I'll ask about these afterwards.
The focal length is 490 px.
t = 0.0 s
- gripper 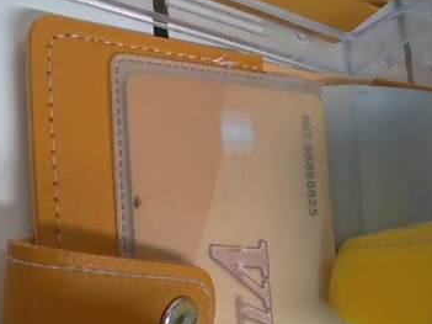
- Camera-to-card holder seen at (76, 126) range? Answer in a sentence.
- The card holder seen at (76, 126) appears at a camera distance of 90 mm.
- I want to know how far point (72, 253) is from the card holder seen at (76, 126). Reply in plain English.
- Straight-line distance, point (72, 253) to the card holder seen at (76, 126): 26 mm.
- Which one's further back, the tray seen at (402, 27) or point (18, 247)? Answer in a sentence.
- Of the tray seen at (402, 27) and point (18, 247), the one with the larger depth is the tray seen at (402, 27).
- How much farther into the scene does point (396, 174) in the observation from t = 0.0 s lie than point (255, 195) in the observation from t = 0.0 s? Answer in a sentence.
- Point (396, 174) in the observation from t = 0.0 s sits deeper in the scene than point (255, 195) in the observation from t = 0.0 s, by 28 mm.
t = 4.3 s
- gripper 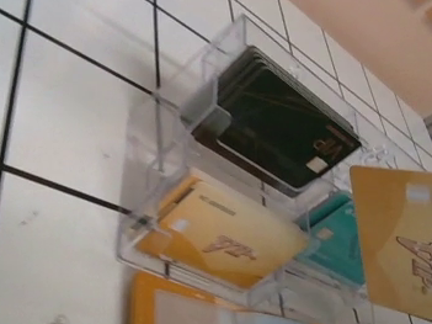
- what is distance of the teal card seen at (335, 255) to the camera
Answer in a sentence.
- The teal card seen at (335, 255) has a depth from the camera of 323 mm.
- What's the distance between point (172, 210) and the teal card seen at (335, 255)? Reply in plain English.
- Straight-line distance, point (172, 210) to the teal card seen at (335, 255): 136 mm.
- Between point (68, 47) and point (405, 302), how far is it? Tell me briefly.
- From point (405, 302) to point (68, 47) it is 232 mm.
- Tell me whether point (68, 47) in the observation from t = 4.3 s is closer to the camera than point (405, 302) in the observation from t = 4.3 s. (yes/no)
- no
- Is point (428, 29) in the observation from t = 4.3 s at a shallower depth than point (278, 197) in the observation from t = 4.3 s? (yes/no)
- no
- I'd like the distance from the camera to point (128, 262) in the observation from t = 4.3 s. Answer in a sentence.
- Looking through the camera, point (128, 262) in the observation from t = 4.3 s is about 246 mm away.
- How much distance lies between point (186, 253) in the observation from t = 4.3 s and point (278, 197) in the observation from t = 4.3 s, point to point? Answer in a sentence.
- Point (278, 197) in the observation from t = 4.3 s lies at a distance from point (186, 253) in the observation from t = 4.3 s of about 64 mm.
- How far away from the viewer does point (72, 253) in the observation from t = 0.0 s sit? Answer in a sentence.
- The z-distance from the camera to point (72, 253) in the observation from t = 0.0 s is 75 mm.
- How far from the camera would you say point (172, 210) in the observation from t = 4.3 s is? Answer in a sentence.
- The camera depth at point (172, 210) in the observation from t = 4.3 s is 239 mm.
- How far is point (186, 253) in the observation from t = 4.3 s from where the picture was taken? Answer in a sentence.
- Looking through the camera, point (186, 253) in the observation from t = 4.3 s is about 261 mm away.
